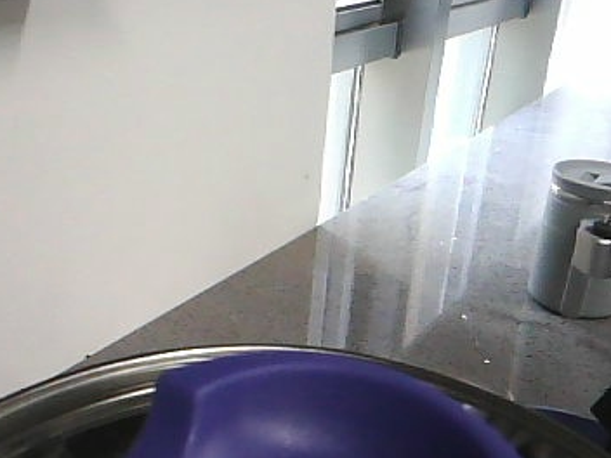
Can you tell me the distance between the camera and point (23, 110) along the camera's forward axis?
0.525 metres

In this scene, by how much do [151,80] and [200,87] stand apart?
5.9cm

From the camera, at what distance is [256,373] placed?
10.4 cm

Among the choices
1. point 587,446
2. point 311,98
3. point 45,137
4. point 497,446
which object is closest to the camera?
point 497,446

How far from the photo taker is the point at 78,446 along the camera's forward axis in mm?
156

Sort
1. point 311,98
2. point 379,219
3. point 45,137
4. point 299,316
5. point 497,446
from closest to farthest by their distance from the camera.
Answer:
point 497,446 < point 45,137 < point 299,316 < point 311,98 < point 379,219

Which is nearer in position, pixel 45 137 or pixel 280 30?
pixel 45 137

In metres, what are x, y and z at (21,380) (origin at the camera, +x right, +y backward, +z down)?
(-0.197, -0.587, 0.105)

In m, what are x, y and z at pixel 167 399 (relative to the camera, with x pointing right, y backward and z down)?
(-0.017, -0.102, 0.021)

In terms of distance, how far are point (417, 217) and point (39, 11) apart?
0.546 m

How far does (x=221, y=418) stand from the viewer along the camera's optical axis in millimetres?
100

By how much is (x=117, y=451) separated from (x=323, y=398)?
0.067 m

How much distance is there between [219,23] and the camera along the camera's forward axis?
671 millimetres

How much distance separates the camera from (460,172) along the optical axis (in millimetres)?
1125

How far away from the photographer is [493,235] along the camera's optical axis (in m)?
0.939

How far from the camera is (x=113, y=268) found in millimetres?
641

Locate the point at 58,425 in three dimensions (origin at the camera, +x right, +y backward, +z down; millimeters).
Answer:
(-46, -159, 37)

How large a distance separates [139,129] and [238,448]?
544 millimetres

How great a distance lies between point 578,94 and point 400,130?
356 mm

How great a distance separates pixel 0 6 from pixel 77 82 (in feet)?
0.254

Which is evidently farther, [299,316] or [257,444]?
[299,316]

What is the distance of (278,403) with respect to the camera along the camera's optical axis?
0.341 ft

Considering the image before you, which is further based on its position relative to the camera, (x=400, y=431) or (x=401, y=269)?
(x=401, y=269)
